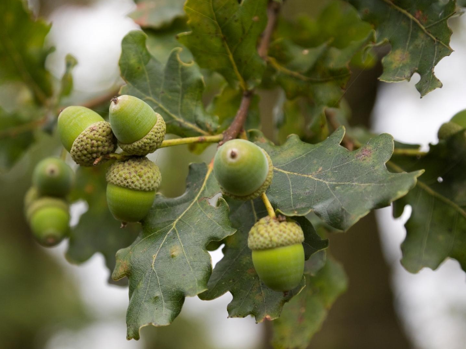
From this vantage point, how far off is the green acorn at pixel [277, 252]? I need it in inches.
About 10.2 inches.
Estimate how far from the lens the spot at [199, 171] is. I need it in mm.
About 306 millimeters.
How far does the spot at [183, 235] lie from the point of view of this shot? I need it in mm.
About 282 millimeters.
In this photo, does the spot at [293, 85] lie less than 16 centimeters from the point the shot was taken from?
No.
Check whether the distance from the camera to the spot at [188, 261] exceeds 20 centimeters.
Yes.
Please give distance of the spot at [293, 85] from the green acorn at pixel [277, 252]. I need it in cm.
About 11.8 centimeters.
